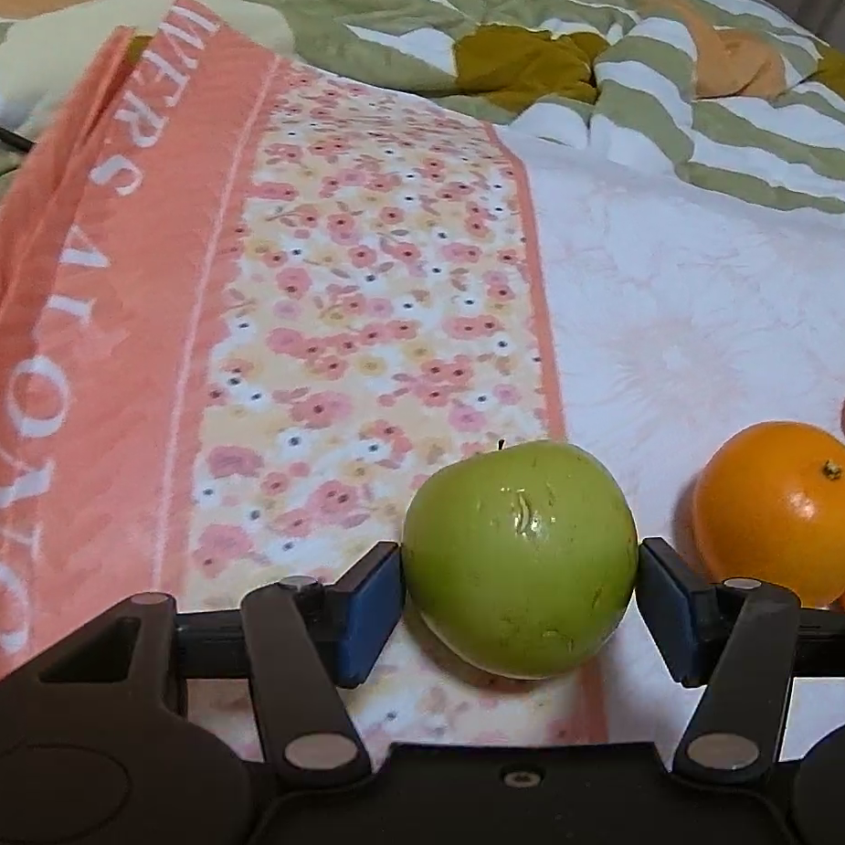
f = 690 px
- Let's figure out how wide the large green apple located at (520, 545) is. Answer in cm.
- Measured across, the large green apple located at (520, 545) comes to 5.1 cm.
- How far away does the large green apple located at (520, 545) sit from the point where this was shot? Answer in cm.
- The large green apple located at (520, 545) has a depth from the camera of 13.3 cm.
- How far does the camera sit from the orange located at (784, 508)? Answer in cm.
- The estimated depth of the orange located at (784, 508) from the camera is 17.4 cm.
